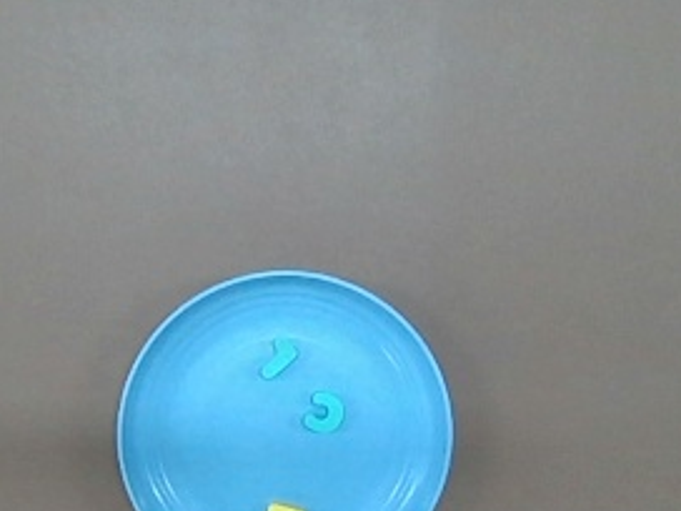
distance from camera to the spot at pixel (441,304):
0.594 m
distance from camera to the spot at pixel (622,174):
0.603 m
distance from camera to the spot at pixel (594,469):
0.608 m
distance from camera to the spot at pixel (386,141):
0.587 m
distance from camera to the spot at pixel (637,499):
0.611 m
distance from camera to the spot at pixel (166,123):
0.573 m
